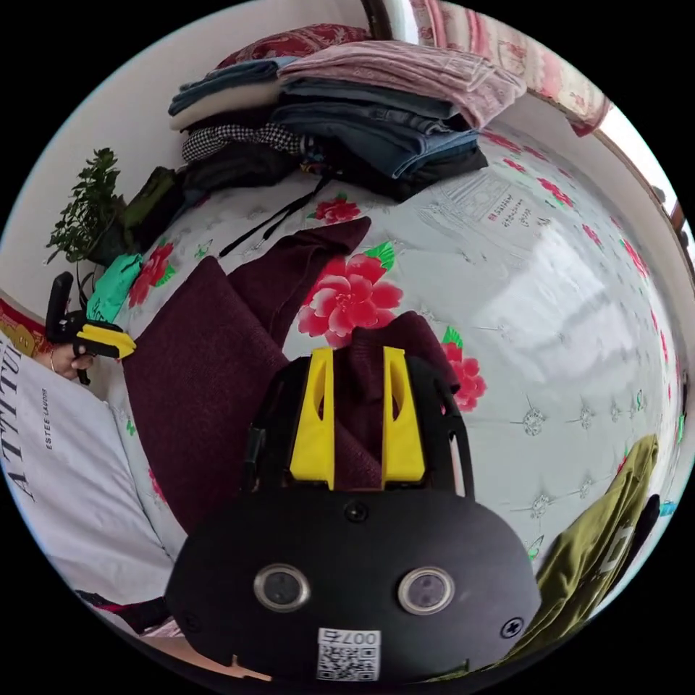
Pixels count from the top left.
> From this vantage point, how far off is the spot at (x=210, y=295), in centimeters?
Roughly 35.7 centimeters.
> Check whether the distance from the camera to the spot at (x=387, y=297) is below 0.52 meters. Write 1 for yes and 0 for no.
1
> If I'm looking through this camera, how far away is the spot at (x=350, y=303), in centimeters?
The depth is 36.0 centimeters.
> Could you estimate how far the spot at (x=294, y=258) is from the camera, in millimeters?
Estimated at 383 millimeters.
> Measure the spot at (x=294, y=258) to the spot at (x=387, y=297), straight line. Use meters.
About 0.207 meters.
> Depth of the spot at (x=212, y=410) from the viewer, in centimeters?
30.5 centimeters, roughly.
